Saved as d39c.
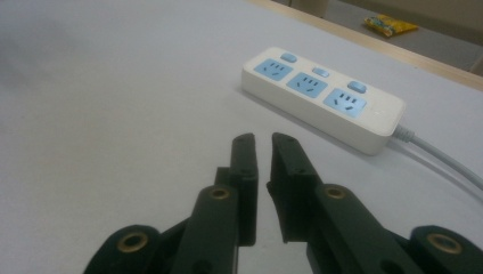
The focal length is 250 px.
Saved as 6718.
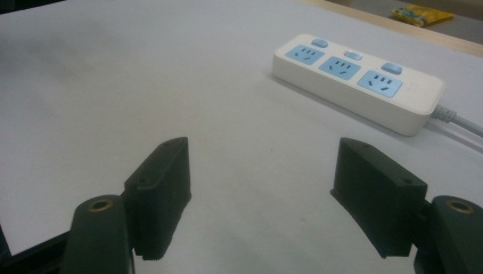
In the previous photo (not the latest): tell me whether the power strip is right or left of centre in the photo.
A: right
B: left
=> A
